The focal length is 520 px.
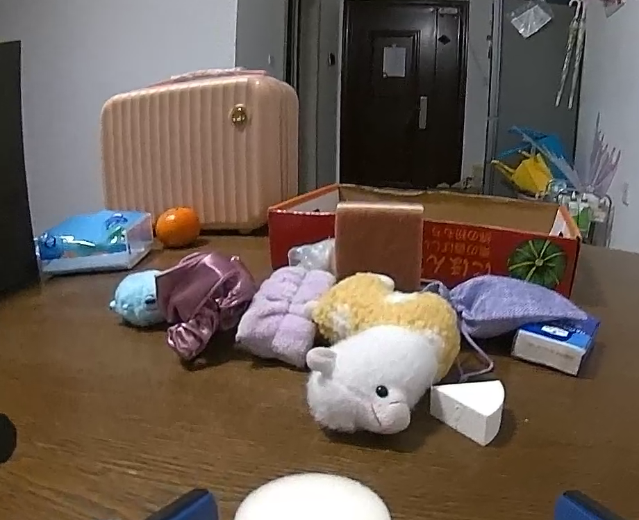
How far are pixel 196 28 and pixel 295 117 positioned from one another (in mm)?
2493

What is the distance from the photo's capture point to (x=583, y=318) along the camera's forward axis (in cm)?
35.3

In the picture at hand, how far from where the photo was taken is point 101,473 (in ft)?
0.825

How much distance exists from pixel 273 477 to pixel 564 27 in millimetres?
3291

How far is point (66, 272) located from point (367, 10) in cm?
479.6

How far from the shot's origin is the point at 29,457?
263 mm

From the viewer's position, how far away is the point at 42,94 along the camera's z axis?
3269 mm

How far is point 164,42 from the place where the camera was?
2.950m

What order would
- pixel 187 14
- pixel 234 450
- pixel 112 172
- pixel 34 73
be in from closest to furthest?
pixel 234 450 → pixel 112 172 → pixel 187 14 → pixel 34 73

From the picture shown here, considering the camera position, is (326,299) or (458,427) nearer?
(458,427)

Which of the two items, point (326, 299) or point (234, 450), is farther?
point (326, 299)

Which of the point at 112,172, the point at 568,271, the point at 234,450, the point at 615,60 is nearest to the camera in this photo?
the point at 234,450

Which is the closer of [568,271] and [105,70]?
[568,271]

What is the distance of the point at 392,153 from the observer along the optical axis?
500.0cm

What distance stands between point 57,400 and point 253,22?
3172 millimetres

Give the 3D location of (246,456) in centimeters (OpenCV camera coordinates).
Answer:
(-4.1, 10.4, 26.5)

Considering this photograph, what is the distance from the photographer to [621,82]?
74.90 inches

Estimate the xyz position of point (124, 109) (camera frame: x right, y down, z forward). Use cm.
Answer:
(-31.0, -24.9, 76.1)

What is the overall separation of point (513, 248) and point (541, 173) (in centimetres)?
239.4

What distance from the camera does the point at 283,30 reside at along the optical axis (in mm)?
3533

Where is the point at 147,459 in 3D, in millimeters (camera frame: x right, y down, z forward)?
(-99, 106, 263)

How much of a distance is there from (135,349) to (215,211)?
0.393 metres

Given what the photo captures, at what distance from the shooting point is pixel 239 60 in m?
2.941
